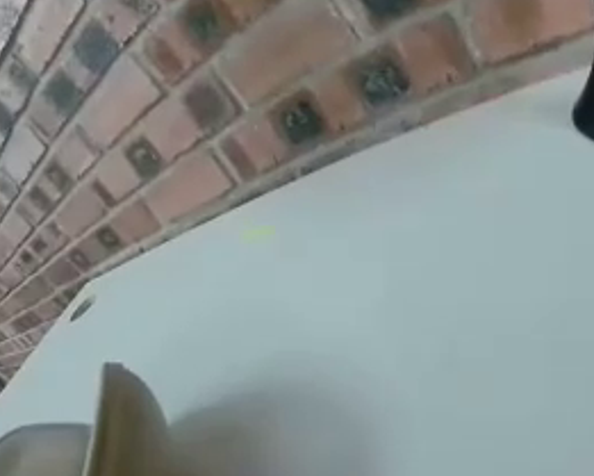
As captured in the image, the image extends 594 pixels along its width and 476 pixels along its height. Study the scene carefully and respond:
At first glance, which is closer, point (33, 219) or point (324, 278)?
point (324, 278)

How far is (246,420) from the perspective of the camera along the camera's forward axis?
0.152m

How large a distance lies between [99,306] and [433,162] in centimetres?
39.2

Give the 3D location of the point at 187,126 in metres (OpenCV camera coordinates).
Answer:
(-0.104, -0.118, 0.351)

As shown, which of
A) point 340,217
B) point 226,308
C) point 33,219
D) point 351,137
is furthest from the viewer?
point 33,219

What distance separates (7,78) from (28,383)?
0.402m

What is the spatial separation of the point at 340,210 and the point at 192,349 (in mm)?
148

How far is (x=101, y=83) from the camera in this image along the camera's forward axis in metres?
0.329

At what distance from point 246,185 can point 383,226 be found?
18.8 centimetres

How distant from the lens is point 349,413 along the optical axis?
13.6 centimetres

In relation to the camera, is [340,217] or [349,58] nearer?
[340,217]

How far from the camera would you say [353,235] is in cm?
24.1

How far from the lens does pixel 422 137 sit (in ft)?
0.991

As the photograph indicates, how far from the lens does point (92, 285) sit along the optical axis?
496mm

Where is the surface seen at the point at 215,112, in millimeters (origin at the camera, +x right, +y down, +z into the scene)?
(-72, -124, 340)

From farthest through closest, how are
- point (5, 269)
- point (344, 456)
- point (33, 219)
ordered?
point (5, 269) → point (33, 219) → point (344, 456)

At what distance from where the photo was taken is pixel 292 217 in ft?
1.006

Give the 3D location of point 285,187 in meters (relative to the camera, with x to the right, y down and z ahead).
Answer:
(-0.011, -0.050, 0.368)

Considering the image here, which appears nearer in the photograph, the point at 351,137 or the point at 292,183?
the point at 351,137

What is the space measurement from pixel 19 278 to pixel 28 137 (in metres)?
0.401

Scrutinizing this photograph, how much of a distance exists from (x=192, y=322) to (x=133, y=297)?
14.8 cm

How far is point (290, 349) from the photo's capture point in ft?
0.595

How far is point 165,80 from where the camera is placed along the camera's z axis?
0.325 metres
